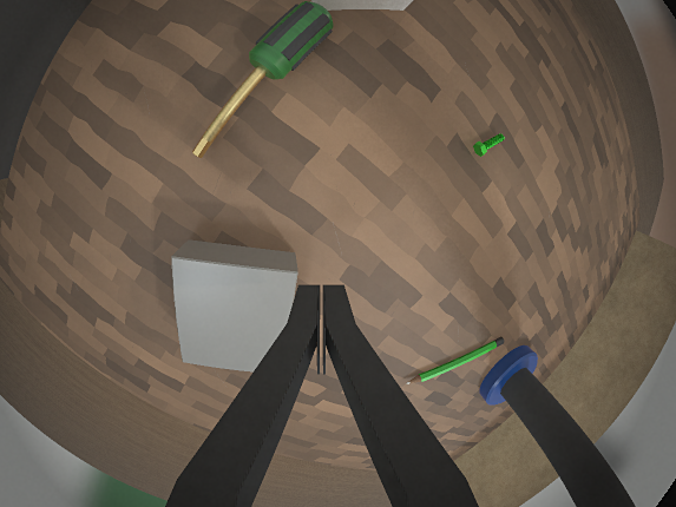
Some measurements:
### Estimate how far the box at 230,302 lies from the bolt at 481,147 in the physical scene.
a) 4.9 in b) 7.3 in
b)

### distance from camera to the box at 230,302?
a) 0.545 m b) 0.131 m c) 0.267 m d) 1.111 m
b)

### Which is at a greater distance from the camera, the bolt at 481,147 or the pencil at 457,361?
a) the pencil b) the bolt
a)

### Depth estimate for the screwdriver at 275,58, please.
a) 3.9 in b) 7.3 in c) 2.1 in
a)

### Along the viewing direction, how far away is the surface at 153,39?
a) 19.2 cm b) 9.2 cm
b)

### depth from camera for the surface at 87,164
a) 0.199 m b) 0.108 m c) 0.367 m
b)

